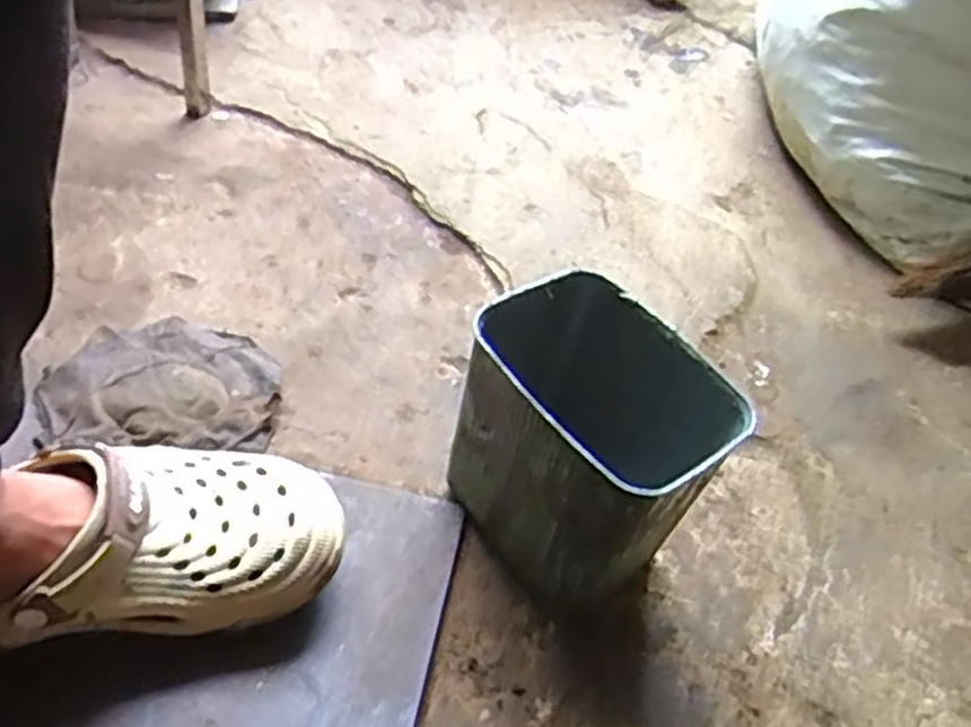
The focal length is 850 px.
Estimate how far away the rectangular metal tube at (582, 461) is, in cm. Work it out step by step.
Edges: (661, 318), (485, 538)
Actual size ≈ 18.3 cm
Apparent size = √((661 - 485)² + (538 - 318)²) = 282 px
Distance from the camera = focal length × actual size / apparent size = 850 × 18.3 / 282 = 55.2 cm
